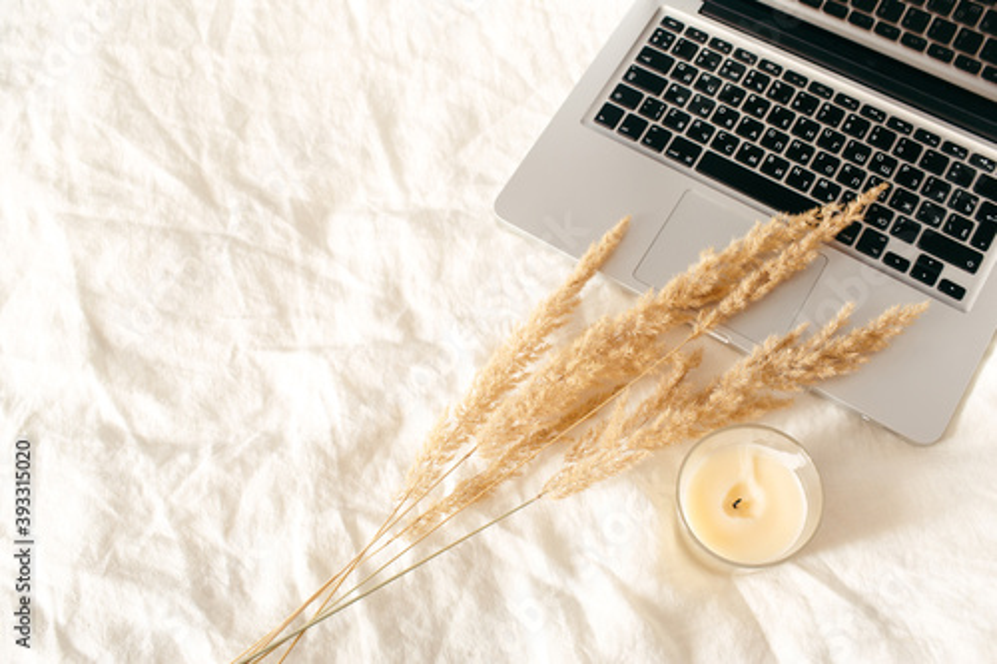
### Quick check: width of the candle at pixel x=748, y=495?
87 mm

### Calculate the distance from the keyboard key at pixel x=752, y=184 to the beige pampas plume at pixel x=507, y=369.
221 mm

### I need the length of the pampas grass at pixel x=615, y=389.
494 mm

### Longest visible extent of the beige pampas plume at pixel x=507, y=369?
221 mm

